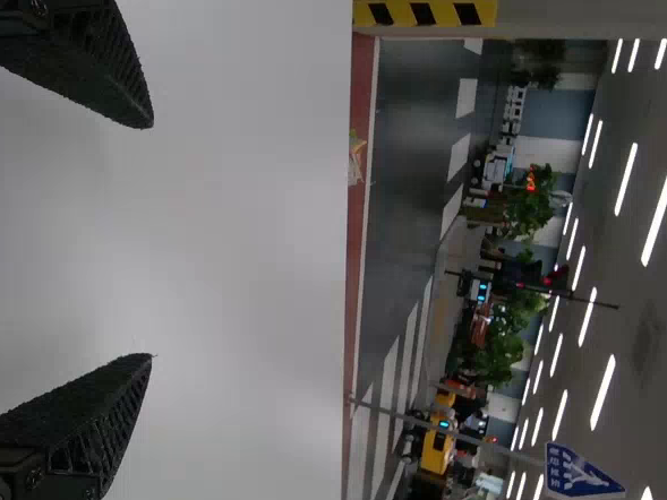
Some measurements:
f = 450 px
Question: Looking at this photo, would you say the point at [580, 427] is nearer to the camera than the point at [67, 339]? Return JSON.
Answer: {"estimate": false}

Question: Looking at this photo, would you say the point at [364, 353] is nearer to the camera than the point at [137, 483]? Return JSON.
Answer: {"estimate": false}

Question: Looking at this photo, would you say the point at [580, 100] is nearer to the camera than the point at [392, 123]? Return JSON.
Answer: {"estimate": false}

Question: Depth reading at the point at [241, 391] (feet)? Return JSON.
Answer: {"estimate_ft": 1.4}

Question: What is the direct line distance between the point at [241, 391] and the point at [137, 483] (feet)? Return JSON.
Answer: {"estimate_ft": 0.4}

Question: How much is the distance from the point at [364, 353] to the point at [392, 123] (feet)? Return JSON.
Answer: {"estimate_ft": 6.8}

